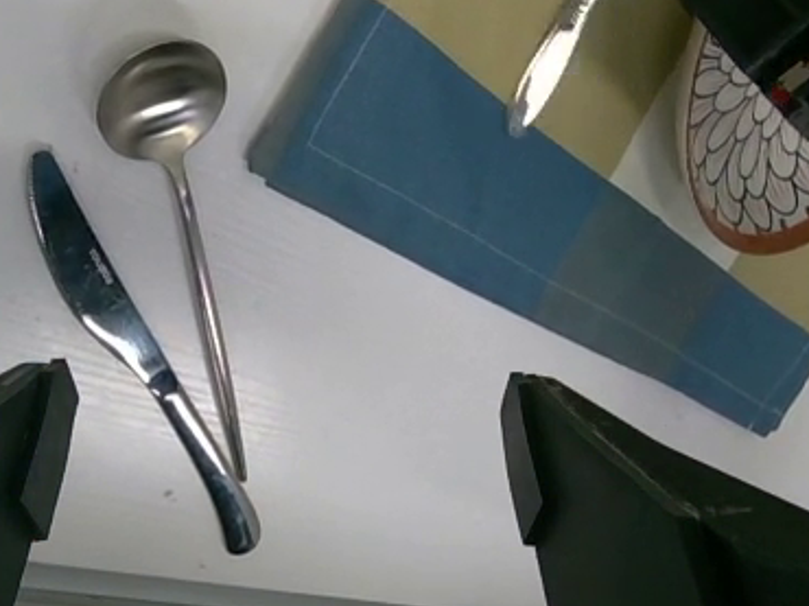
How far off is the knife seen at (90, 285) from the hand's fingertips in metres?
About 0.199 m
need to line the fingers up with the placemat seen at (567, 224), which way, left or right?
Right
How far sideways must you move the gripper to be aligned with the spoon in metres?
0.047 m left
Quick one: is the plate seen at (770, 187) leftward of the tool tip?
No
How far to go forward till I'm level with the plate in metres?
About 0.272 m
